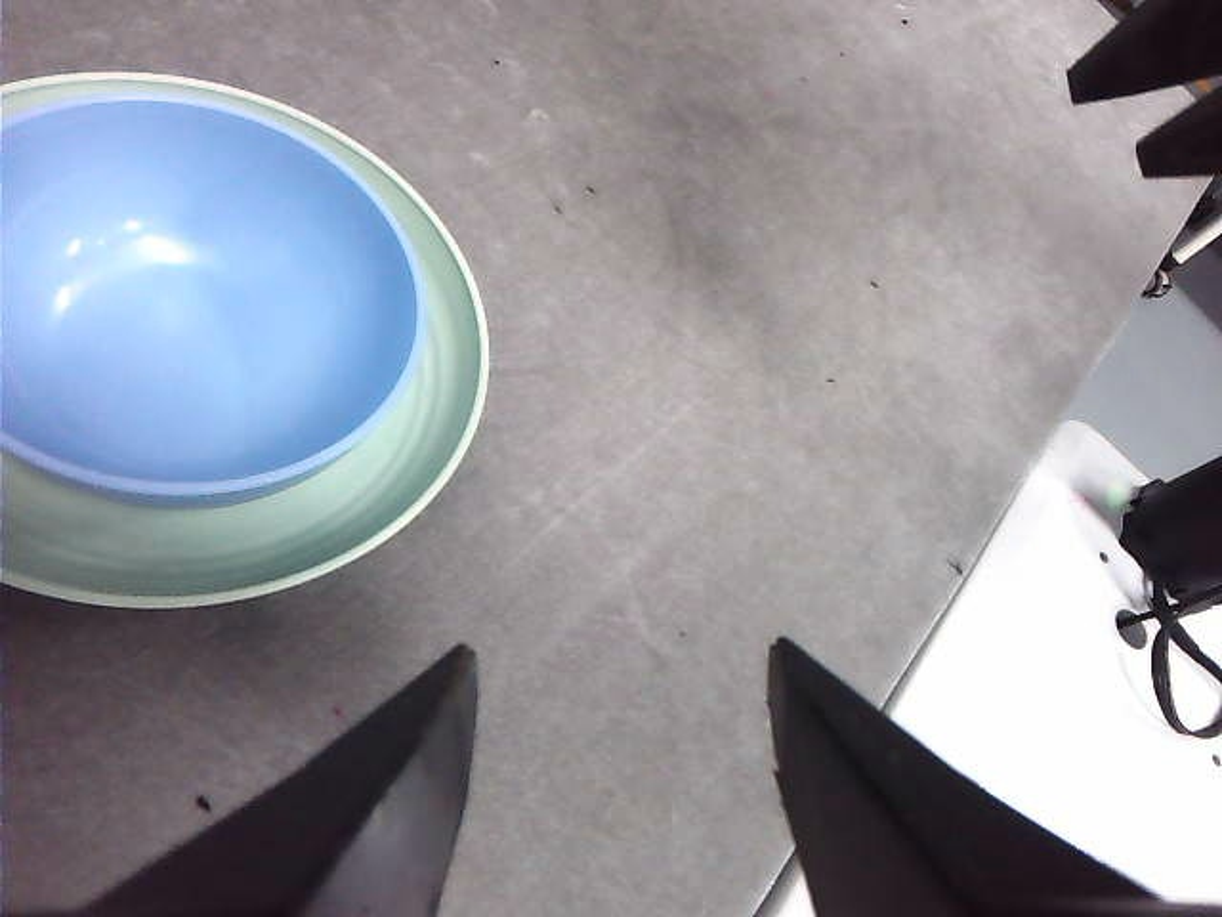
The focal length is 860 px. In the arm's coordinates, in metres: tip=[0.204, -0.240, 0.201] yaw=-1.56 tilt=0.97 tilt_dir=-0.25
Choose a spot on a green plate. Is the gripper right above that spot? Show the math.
Green plate: at (83, 545)
Where the gripper would land: (423, 851)
Offset right in the image ≈ -0.105 m
Offset up in the image ≈ 0.065 m
Image right, in the arm's axes = (cos(yaw), sin(yaw)) = (cos(-1.56), sin(-1.56)) = (0.011, -1.000)
Image up, in the arm's axes = (-sin(yaw), cos(yaw)) = (1.000, 0.011)
Move = offset right × image right + offset up × image up = -0.105 × (0.011, -1.000) + 0.065 × (1.000, 0.011) = (0.064, 0.106) m
New position = tip + move = (0.204, -0.240) + (0.064, 0.106) = (0.268, -0.134) m
Length of the move = √(0.064² + 0.106²) = 0.124 m
Lined up (within 0.02 m)? 0.124 ≥ 0.02, so no
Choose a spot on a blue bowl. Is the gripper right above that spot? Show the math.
Blue bowl: at (214, 323)
Where the gripper would land: (423, 851)
Offset right in the image ≈ -0.094 m
Offset up in the image ≈ 0.159 m
Image right, in the arm's axes = (cos(yaw), sin(yaw)) = (cos(-1.56), sin(-1.56)) = (0.011, -1.000)
Image up, in the arm's axes = (-sin(yaw), cos(yaw)) = (1.000, 0.011)
Move = offset right × image right + offset up × image up = -0.094 × (0.011, -1.000) + 0.159 × (1.000, 0.011) = (0.158, 0.096) m
New position = tip + move = (0.204, -0.240) + (0.158, 0.096) = (0.362, -0.144) m
Length of the move = √(0.158² + 0.096²) = 0.185 m
Lined up (within 0.02 m)? 0.185 ≥ 0.02, so no
